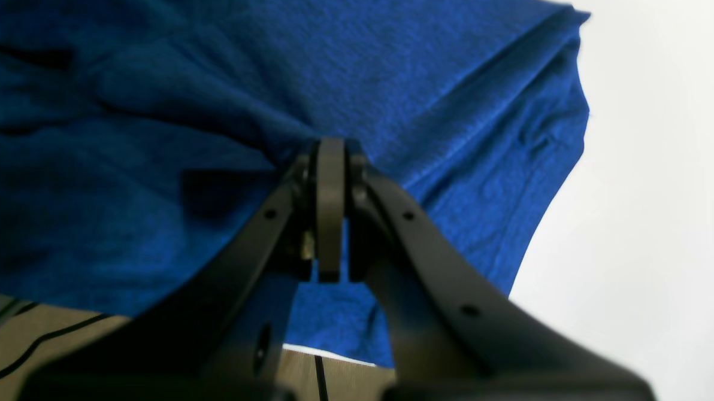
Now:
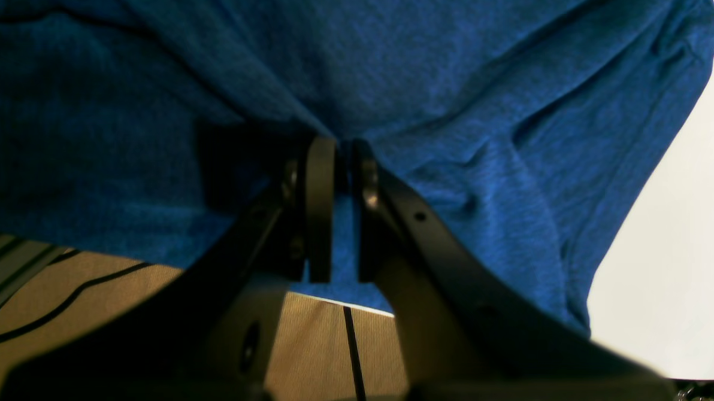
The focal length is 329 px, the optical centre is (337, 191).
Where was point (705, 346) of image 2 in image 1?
hidden
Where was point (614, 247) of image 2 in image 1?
[518, 292]
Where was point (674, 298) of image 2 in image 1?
[578, 335]
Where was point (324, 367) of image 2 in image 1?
out of view
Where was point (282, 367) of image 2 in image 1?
out of view
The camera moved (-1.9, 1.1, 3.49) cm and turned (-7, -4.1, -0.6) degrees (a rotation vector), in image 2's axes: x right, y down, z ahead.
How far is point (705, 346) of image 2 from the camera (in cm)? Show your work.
Match in image 1: hidden, so can't triangulate
Depth ≈ 23.3 cm
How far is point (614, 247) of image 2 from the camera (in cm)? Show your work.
Match in image 1: (518, 292)
Lens distortion: small
Without the rotation = (518, 292) rotated by (7, 4.1, 0.6) degrees = (543, 255)
Disparity in x = 543 - 614 = -71 px
Pixels from centre = 543 - 337 = 206 px
Depth = (focal length × move right - pixels from centre × move ahead) / disparity = (329 × (-1.9) - 206 × 3.49) / (-71) = (-625.1 - 718.94) / (-71) = -1344.04 / (-71) = 18.9 cm
